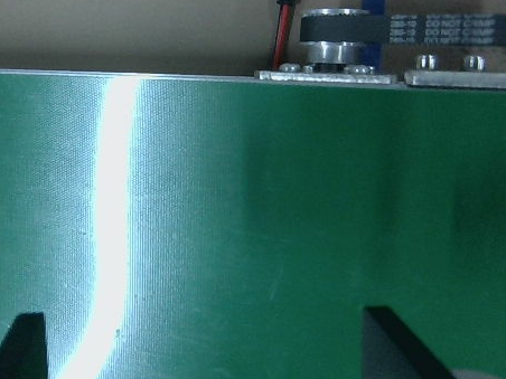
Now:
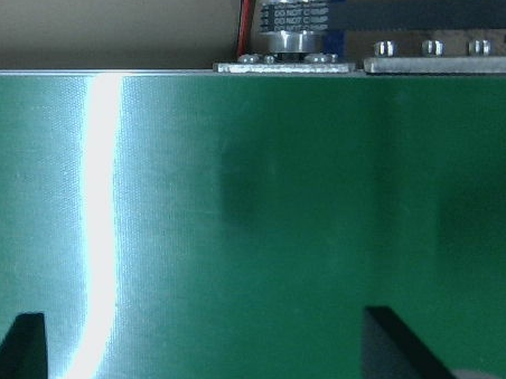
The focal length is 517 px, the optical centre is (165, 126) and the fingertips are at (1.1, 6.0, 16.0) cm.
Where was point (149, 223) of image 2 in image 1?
[163, 221]
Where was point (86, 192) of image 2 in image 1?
[98, 190]
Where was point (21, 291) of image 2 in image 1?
[27, 285]
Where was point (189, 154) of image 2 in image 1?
[209, 157]
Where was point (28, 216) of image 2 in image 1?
[38, 212]
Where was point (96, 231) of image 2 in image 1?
[107, 229]
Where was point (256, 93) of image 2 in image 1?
[295, 101]
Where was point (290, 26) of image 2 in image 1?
[331, 37]
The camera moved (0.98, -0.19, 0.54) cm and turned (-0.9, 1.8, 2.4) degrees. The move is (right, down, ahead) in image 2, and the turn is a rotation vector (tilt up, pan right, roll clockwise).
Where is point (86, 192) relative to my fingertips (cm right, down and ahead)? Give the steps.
Match in image 1: (98, 190)
Lens distortion: small
Without the rotation = (98, 190) rotated by (0.9, -1.8, -2.4) degrees = (84, 185)
Disparity in y = 185 − 192 = -7 px, too small to triangulate
Depth by eye ≈ 21.2 cm
Right of the camera = (x − centre x) × depth ÷ focal length = (86 − 165) × 21.2 ÷ 517 = -3.2 cm
Down from the camera = (y − centre y) × depth ÷ focal length = (192 − 126) × 21.2 ÷ 517 = 2.7 cm
From the fingertips = (right, down, depth) − fingertips = (-3.2, 2.7, 21.2) − (1.1, 6.0, 16.0) = (-4.3, -3.3, 5.2) cm
Between the fingers? no
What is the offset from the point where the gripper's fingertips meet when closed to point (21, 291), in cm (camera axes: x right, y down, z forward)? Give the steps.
Match in image 1: (27, 285)
Lens distortion: small
Without the rotation = (27, 285) rotated by (0.9, -1.8, -2.4) degrees = (17, 283)
Disparity in y = 283 − 291 = -8 px, too small to triangulate
Depth by eye ≈ 22.7 cm
Right of the camera = (x − centre x) × depth ÷ focal length = (21 − 165) × 22.7 ÷ 517 = -6.3 cm
Down from the camera = (y − centre y) × depth ÷ focal length = (291 − 126) × 22.7 ÷ 517 = 7.2 cm
From the fingertips = (right, down, depth) − fingertips = (-6.3, 7.2, 22.7) − (1.1, 6.0, 16.0) = (-7.4, 1.2, 6.7) cm
Between the fingers? no
